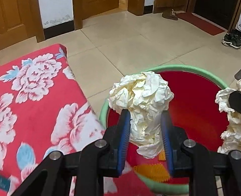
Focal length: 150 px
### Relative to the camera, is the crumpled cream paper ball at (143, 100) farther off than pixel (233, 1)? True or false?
false

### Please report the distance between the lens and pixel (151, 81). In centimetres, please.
12.7 cm

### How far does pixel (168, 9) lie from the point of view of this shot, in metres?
1.985 m

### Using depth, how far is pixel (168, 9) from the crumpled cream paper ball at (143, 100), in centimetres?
240.1 cm

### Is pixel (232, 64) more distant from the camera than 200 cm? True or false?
false

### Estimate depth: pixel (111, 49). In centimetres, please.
129.8 cm

